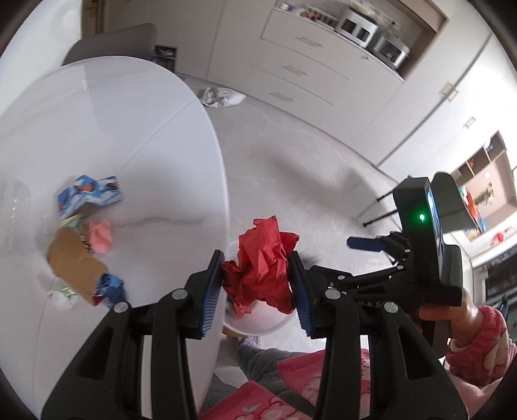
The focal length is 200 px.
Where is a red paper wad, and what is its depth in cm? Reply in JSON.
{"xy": [262, 268], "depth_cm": 10.1}
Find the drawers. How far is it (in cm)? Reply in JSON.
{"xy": [300, 74], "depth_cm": 135.9}
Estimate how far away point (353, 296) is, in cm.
14.5
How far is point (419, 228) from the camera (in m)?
0.113
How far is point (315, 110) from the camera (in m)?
1.600
